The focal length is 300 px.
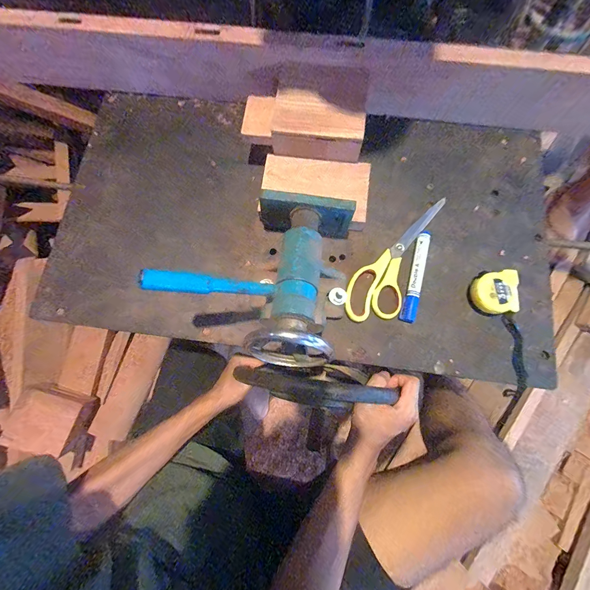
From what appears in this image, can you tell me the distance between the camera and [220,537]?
430 millimetres

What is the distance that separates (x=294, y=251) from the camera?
0.343 meters

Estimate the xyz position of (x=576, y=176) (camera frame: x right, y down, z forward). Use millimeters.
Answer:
(811, -341, 851)

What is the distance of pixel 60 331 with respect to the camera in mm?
863

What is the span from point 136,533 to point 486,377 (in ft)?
1.682

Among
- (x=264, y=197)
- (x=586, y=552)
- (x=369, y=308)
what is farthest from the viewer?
(x=586, y=552)

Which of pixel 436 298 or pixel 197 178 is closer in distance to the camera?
pixel 436 298

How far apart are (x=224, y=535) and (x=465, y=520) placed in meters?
0.333

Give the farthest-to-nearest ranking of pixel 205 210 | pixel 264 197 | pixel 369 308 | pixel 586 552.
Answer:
pixel 586 552 > pixel 205 210 > pixel 369 308 > pixel 264 197

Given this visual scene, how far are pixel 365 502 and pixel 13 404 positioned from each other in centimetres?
91.7

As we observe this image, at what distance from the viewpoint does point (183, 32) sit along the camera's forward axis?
41.3 centimetres

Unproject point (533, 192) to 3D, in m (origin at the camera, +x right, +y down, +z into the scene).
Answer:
(0.369, -0.159, 0.458)

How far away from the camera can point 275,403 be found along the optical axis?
3.342 ft

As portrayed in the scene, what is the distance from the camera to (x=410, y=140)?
47.8cm

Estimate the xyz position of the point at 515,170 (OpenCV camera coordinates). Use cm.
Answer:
(34.9, -19.7, 46.7)

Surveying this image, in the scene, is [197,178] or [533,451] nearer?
[197,178]

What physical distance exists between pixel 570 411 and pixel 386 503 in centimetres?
88.8

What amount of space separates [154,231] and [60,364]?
26.08 inches

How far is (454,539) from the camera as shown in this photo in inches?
14.73

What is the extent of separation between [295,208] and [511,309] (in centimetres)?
31.8

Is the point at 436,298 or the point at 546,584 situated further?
the point at 546,584

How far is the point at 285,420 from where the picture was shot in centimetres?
99.8

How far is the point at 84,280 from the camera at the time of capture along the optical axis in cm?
44.3
